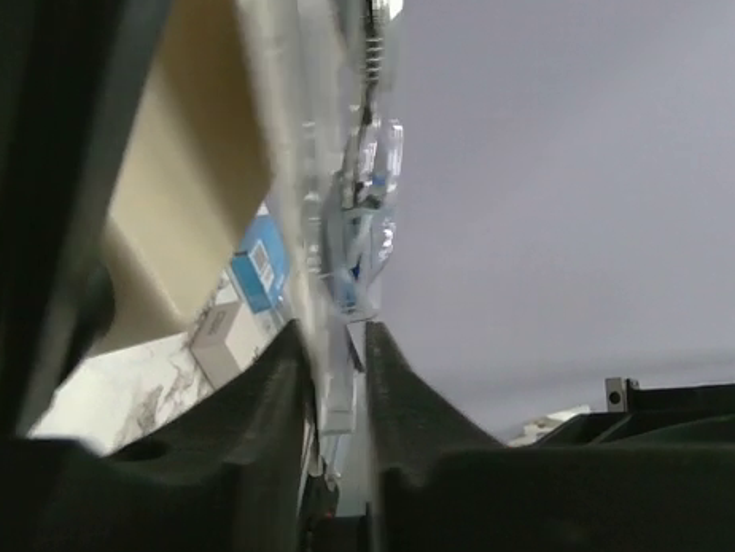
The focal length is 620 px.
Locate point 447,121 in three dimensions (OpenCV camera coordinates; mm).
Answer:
(91, -174, 699)

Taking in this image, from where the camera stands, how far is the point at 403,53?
0.658m

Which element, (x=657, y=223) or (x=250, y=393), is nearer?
(x=250, y=393)

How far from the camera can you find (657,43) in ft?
2.078

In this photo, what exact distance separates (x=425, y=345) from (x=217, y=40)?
81.3 centimetres

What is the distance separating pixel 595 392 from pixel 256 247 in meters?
0.581

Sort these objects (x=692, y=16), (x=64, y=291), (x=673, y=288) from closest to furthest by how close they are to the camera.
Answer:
(x=64, y=291) < (x=692, y=16) < (x=673, y=288)

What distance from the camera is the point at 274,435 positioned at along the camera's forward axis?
82 mm

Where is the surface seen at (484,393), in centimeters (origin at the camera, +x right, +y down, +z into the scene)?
(17.5, 17.6, 94.2)

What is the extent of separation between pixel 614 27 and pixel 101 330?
2.199ft

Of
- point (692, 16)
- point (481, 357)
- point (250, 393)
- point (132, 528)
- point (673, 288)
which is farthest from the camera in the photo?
point (481, 357)

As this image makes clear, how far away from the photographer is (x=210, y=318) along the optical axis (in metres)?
0.536

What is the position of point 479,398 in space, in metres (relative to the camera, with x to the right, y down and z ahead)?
(0.169, 0.184, 0.947)

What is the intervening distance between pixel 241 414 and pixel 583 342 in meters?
0.849

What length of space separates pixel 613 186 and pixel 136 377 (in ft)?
1.860

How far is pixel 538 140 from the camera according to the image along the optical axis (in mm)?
704

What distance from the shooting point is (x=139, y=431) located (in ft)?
1.428

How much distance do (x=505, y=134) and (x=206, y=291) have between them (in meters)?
0.657

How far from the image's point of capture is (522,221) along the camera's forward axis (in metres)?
0.767

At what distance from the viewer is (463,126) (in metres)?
0.700

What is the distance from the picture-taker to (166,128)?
88mm

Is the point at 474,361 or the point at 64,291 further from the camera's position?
the point at 474,361

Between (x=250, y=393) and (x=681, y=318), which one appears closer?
(x=250, y=393)
